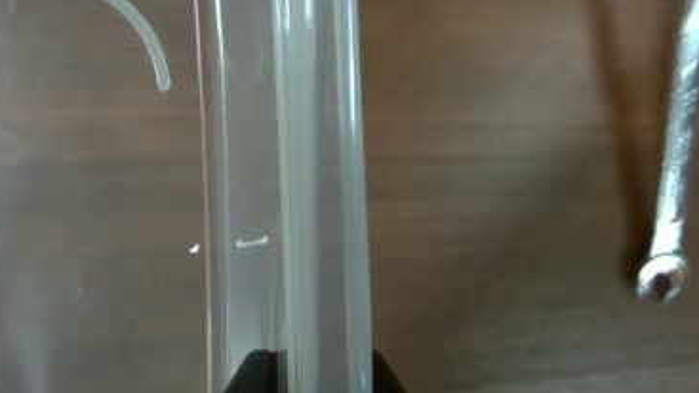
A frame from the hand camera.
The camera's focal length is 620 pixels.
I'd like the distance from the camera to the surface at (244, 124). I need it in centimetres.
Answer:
Looks like 18.1cm.
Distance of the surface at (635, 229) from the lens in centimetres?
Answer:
Roughly 22.8cm from the viewpoint.
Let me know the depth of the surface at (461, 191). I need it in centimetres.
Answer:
20.4cm or so.
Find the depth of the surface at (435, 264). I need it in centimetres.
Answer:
20.4cm or so.
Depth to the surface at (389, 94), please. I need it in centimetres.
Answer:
The depth is 19.3cm.
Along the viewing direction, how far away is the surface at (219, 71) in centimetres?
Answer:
Looks like 17.7cm.
